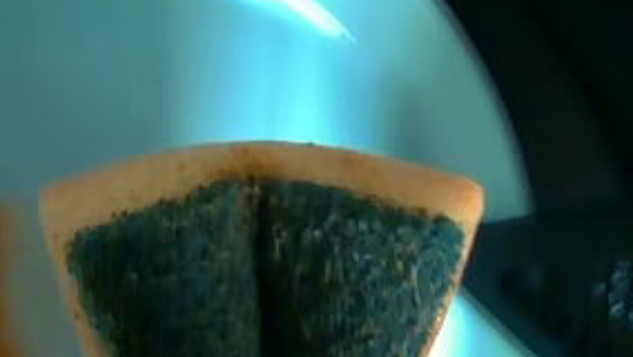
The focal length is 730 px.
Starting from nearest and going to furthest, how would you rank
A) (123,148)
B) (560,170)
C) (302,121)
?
1. (123,148)
2. (302,121)
3. (560,170)

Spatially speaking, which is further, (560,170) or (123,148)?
(560,170)

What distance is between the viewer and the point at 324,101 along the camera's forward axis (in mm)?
172

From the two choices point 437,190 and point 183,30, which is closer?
point 437,190

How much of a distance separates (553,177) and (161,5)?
0.383ft

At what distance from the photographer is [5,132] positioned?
0.135m

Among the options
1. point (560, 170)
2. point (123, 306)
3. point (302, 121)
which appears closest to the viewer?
point (123, 306)

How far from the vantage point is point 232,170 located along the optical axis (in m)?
0.092

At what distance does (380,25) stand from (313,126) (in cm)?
3.0

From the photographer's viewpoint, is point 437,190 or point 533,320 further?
point 533,320

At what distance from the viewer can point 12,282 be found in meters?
0.133

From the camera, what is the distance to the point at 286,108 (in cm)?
16.6

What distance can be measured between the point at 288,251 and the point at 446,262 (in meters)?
0.020

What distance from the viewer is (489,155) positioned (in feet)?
0.635

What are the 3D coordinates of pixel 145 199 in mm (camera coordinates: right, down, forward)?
(-21, 3, 88)

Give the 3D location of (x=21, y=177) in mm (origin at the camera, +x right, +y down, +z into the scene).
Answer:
(-57, 0, 136)

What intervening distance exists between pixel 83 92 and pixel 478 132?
0.331 feet

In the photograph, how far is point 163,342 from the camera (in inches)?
3.17

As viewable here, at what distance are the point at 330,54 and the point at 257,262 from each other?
0.095 m

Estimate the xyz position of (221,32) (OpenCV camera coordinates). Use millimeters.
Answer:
(-21, -31, 158)

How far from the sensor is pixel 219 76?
0.518 feet

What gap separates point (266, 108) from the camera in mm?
163
